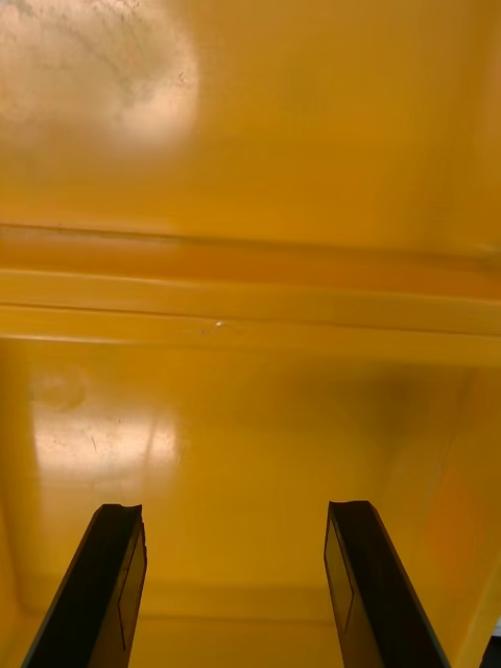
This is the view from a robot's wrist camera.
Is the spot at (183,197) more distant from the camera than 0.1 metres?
Yes
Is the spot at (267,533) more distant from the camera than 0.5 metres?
No
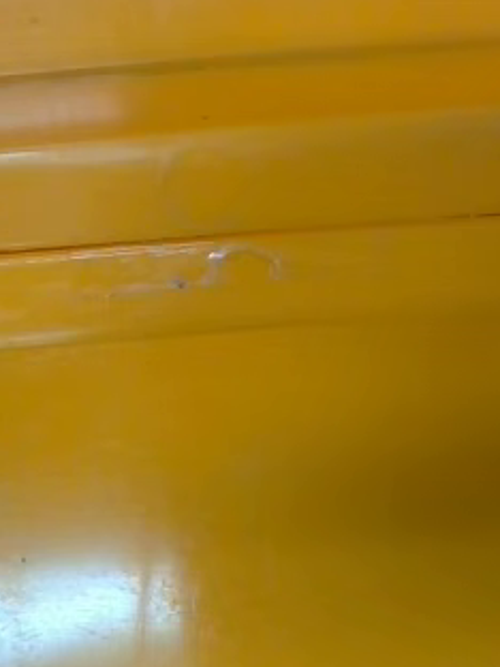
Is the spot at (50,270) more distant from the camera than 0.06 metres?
Yes
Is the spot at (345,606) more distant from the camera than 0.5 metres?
No
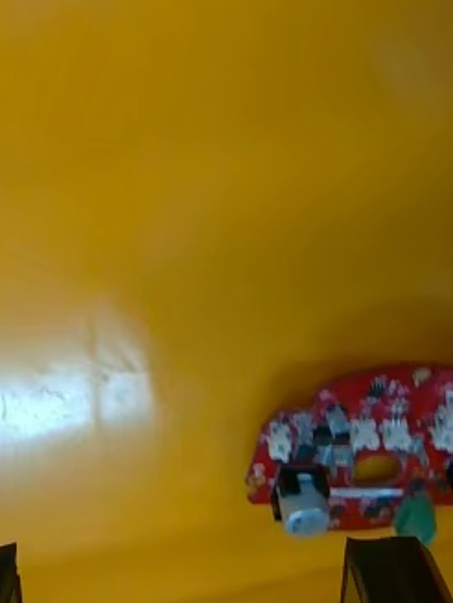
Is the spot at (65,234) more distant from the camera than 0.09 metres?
Yes
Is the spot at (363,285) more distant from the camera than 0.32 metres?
No
